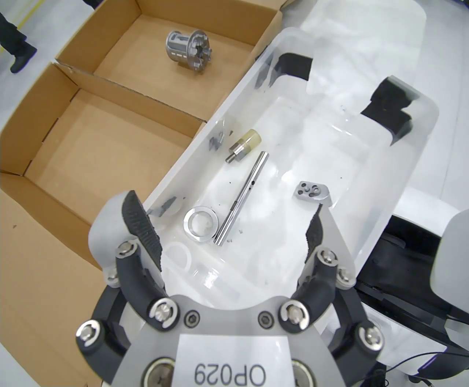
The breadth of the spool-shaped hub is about 5.2 centimeters.
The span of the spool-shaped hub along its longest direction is 7.7 centimeters.
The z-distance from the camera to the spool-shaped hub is 26.5 centimeters.
